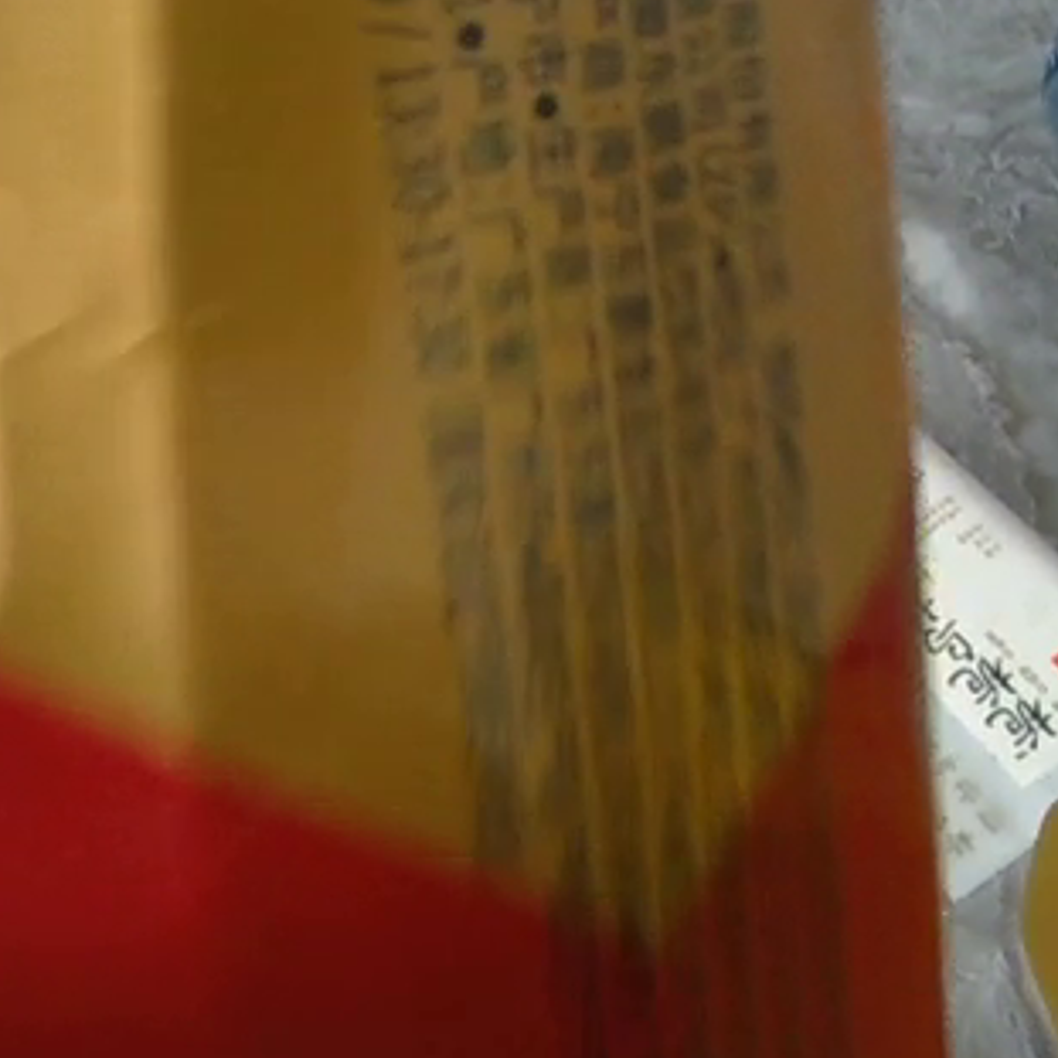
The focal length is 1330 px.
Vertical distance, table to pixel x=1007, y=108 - 0.0 inches
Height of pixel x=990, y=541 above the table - 1.9 inches
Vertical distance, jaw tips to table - 9.1 inches
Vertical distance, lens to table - 12.5 inches
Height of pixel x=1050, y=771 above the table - 1.9 inches
